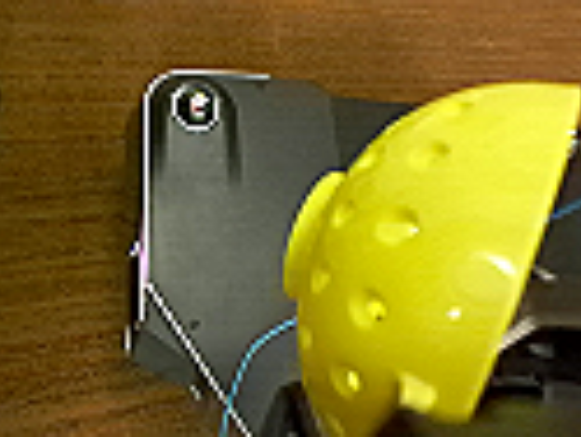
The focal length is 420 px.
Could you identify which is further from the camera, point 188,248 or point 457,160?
point 188,248

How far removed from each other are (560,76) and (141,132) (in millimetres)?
1061

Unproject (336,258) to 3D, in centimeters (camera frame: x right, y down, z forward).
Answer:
(1.1, 0.9, 10.0)

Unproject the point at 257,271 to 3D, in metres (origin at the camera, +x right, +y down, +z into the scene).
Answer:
(-0.036, 0.058, 0.456)

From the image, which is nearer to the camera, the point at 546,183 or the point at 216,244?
the point at 546,183

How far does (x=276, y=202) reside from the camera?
483 mm

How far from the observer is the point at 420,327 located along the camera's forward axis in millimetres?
82

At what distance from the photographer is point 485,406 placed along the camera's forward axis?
0.264 feet

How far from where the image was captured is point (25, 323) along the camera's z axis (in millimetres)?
617

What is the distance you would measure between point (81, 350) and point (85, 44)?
51.7cm

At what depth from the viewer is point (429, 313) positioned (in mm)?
81

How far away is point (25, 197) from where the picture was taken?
64.3cm

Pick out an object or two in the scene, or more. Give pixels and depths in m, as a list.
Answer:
- dimpled yellow bowl (434, 258): 0.082 m

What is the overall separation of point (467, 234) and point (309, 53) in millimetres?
858

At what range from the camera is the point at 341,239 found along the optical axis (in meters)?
0.100

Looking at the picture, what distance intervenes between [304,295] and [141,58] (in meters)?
0.749

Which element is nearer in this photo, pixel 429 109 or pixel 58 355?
pixel 429 109

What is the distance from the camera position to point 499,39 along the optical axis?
3.401ft
